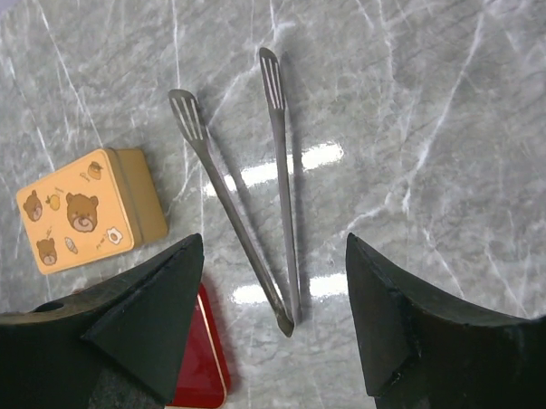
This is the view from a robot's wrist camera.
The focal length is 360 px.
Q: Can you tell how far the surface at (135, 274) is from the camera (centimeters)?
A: 10.2 cm
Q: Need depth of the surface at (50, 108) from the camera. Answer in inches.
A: 19.3 in
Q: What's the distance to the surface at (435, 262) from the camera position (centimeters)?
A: 30.1 cm
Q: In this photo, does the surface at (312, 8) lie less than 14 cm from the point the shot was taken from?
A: no
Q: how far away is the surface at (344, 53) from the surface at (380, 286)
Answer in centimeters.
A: 26.5 cm
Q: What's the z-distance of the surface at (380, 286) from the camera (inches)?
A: 3.7 in
